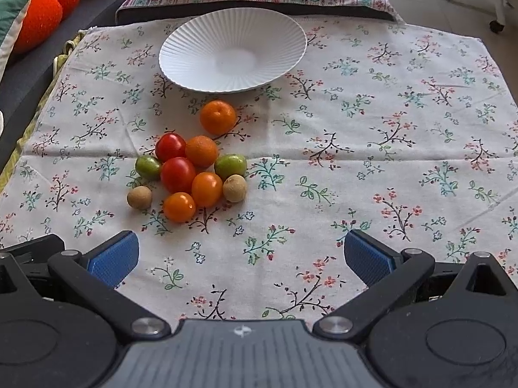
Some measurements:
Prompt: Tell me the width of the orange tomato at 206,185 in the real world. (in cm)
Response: Around 3.1 centimetres, I'd say.

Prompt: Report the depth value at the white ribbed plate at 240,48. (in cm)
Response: 47.8 centimetres from the camera.

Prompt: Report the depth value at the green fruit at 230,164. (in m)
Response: That's 0.333 metres.

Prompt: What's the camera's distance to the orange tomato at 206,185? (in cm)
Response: I'd say 31.8 centimetres.

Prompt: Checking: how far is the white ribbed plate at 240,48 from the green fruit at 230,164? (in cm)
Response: 22.9 centimetres or so.

